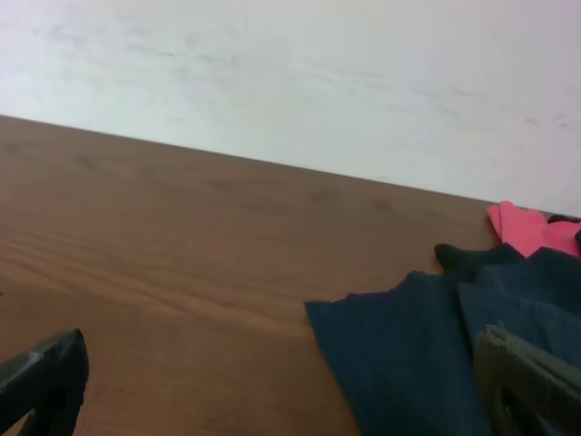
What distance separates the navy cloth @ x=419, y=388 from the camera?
I'd say 0.286 m.
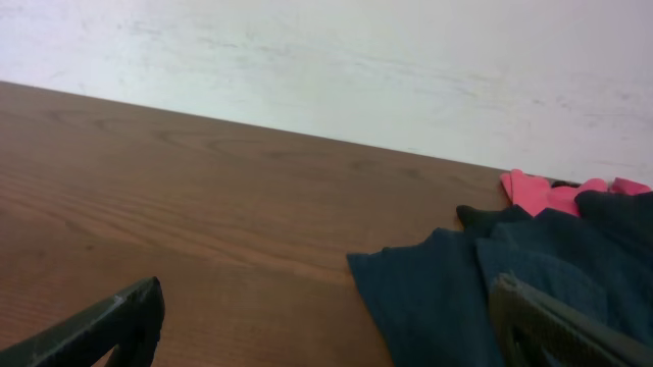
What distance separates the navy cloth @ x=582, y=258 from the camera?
I'd say 0.351 m.
